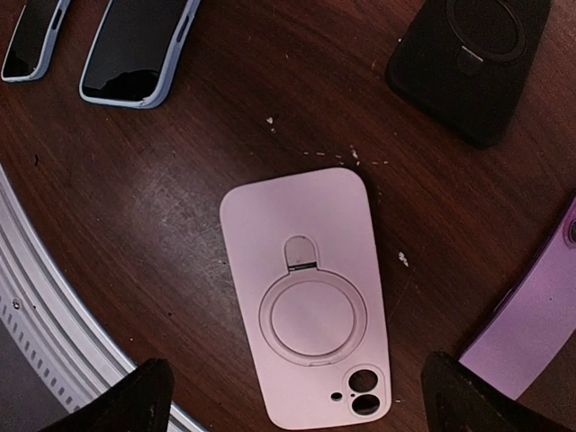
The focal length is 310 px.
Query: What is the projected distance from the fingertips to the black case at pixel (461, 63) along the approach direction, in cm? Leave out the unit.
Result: 9.3
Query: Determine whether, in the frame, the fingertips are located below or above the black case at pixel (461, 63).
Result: below
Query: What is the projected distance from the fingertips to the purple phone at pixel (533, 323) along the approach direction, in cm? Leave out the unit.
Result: 4.0
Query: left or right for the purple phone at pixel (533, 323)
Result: right
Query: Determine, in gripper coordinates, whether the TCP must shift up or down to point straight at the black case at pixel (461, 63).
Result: up
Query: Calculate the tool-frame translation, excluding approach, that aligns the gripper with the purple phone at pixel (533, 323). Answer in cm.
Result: 14.9 right, 3.3 down
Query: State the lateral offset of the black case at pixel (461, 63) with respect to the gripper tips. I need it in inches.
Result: 3.5 right
